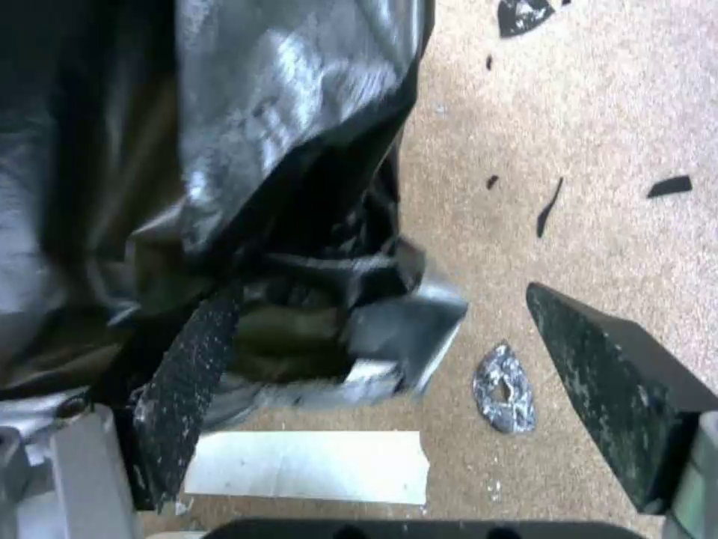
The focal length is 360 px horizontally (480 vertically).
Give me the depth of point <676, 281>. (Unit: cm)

About 34.6 cm.

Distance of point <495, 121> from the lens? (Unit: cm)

About 42.9 cm.

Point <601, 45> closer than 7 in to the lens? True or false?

False.

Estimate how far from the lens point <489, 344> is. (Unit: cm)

About 38.5 cm.

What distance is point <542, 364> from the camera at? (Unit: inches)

About 14.5 in.

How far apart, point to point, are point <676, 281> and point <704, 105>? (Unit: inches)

About 5.7 in.

